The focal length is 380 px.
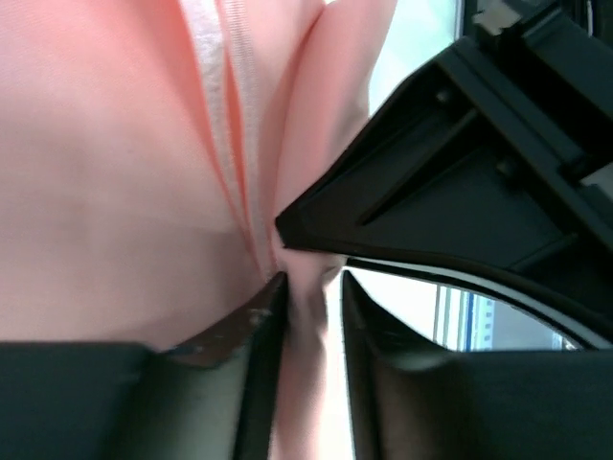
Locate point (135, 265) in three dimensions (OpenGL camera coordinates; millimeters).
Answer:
(-51, -10, -109)

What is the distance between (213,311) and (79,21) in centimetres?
9.3

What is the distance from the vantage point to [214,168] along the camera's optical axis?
0.417ft

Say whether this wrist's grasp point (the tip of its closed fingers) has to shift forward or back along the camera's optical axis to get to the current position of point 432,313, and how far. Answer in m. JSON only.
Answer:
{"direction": "forward", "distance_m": 0.118}

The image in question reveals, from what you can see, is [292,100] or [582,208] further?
[292,100]

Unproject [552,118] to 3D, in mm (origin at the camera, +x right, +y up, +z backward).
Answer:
(57, 27, -89)

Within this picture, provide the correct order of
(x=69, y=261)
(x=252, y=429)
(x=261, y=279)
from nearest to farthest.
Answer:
1. (x=252, y=429)
2. (x=69, y=261)
3. (x=261, y=279)

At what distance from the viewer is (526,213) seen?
0.318 feet

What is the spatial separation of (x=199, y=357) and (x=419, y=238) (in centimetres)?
7.0

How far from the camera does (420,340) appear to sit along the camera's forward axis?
8.3 cm

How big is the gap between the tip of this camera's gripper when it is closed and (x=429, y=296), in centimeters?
14.5

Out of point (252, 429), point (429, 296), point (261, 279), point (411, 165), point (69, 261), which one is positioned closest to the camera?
point (252, 429)

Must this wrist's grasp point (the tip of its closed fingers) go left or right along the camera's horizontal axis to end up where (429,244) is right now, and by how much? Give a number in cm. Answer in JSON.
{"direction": "right", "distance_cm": 3.6}

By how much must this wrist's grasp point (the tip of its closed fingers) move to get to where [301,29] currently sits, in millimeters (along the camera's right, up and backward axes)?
(-3, 101, -2)

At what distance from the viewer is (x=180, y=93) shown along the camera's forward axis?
0.118 meters

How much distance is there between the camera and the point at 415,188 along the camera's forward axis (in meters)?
0.115

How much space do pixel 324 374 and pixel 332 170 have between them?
3.11 inches

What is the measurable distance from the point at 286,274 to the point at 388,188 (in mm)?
51

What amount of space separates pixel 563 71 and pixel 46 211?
0.128m

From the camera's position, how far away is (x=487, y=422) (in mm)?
31

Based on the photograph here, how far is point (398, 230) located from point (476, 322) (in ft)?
0.850

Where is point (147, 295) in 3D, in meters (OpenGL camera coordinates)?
(-0.049, -0.019, -0.112)

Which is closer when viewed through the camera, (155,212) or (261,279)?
(155,212)

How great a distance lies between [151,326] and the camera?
0.113m

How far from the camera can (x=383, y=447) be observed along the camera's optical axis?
6.4cm

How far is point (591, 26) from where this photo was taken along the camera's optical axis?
25.0cm

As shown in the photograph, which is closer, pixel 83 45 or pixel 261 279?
pixel 83 45
